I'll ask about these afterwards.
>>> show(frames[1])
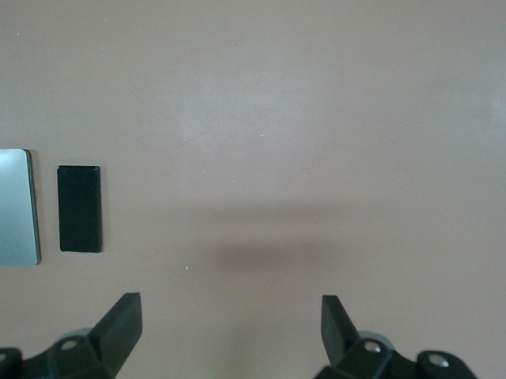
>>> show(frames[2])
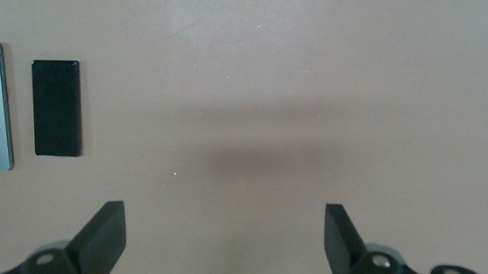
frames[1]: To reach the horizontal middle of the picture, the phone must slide right.
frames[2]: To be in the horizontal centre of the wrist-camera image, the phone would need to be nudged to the right.
